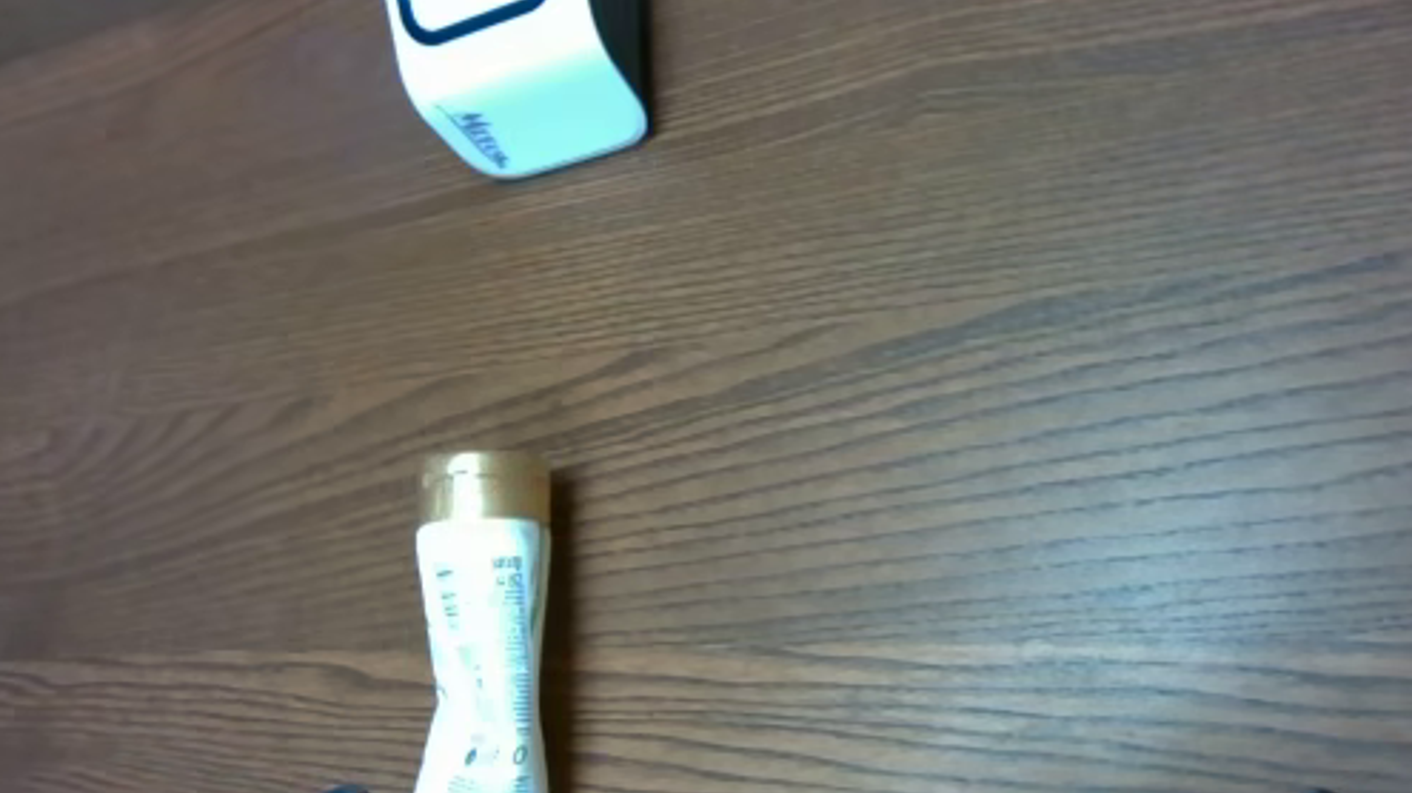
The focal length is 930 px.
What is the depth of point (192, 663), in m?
0.424
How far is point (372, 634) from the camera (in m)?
0.393
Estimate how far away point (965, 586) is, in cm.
31.3
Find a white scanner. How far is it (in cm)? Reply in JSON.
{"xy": [523, 61], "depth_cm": 35.3}
